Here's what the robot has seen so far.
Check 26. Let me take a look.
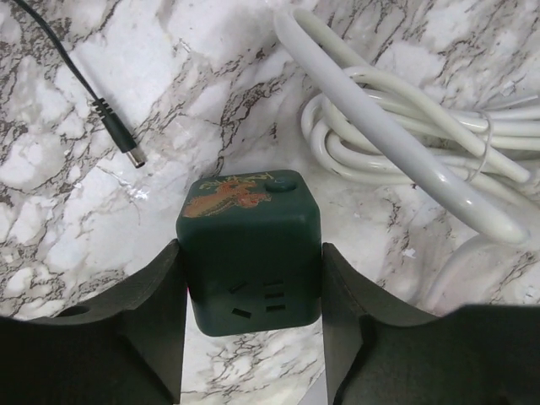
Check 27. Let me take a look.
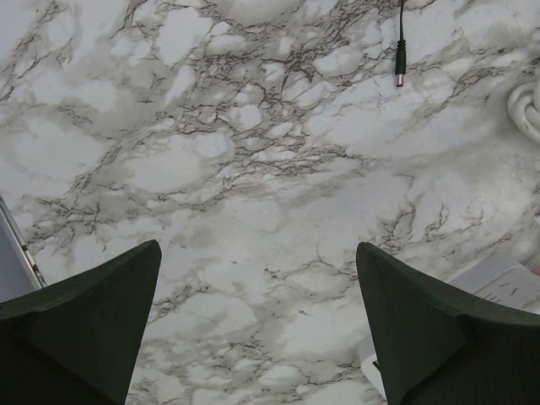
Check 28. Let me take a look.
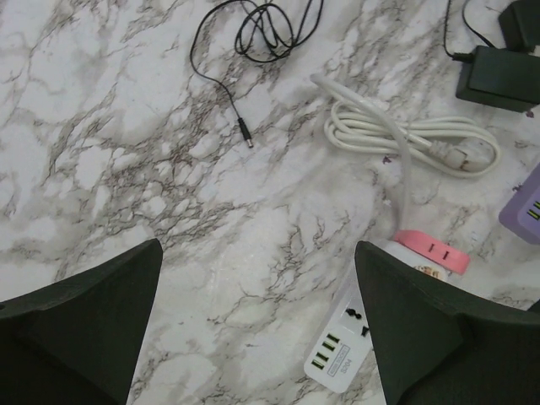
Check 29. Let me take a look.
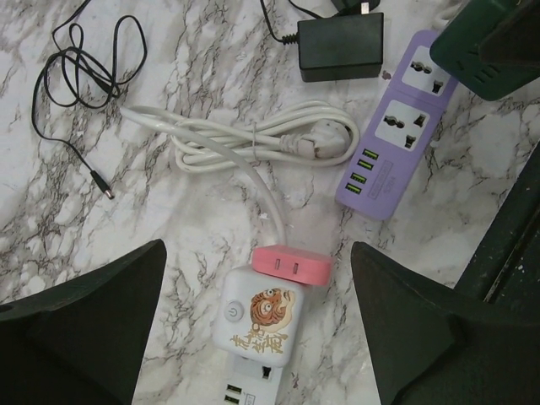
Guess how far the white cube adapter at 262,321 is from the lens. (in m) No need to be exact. 0.22
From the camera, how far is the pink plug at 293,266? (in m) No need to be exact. 0.22
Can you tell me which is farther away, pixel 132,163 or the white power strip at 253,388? pixel 132,163
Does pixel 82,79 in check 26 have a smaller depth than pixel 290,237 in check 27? Yes.
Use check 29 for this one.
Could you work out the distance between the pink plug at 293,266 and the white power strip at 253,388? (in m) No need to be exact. 0.13
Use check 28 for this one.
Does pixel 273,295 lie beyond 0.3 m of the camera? Yes.
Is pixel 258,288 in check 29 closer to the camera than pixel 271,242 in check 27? Yes.
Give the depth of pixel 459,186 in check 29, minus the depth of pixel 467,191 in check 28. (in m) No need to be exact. -0.06
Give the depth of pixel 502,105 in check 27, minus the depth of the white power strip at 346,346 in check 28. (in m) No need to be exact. -0.06
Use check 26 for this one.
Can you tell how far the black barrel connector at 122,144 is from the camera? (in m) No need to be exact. 0.16
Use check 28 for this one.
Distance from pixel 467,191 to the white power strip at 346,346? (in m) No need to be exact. 0.21
